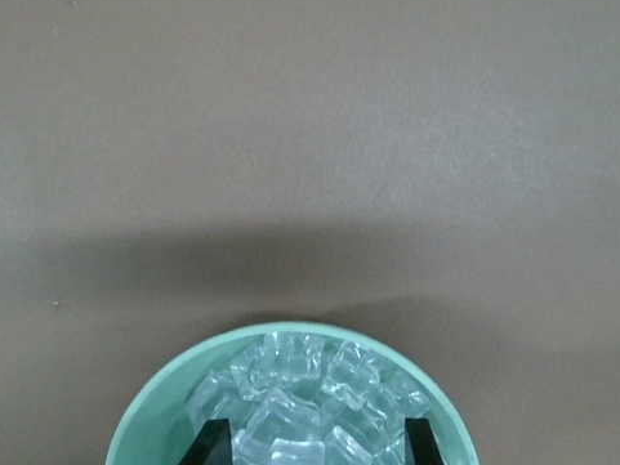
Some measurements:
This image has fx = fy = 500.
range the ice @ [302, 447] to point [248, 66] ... 16.1 cm
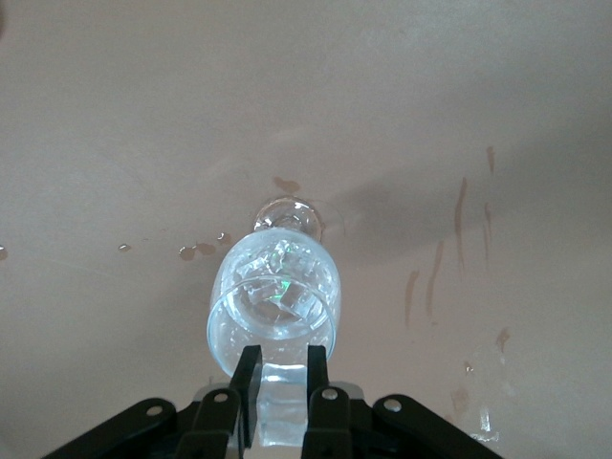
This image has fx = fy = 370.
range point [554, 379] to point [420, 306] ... 18.3 cm
